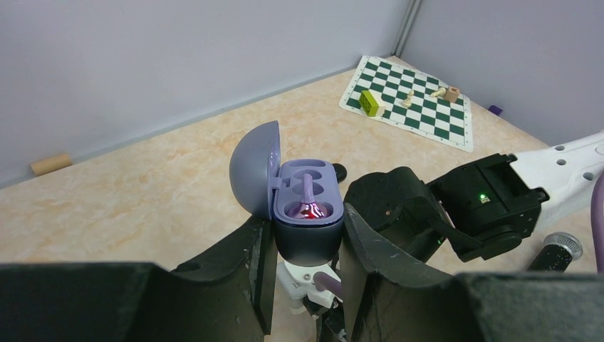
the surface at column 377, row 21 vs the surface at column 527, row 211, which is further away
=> the surface at column 377, row 21
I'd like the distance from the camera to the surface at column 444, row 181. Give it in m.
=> 0.305 meters
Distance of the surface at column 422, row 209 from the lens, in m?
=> 0.257 meters
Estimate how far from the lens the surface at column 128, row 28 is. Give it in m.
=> 0.475 meters
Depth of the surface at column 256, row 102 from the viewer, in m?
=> 0.735 meters
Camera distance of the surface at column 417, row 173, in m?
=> 0.631 meters
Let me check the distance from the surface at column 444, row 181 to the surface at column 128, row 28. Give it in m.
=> 0.505 meters
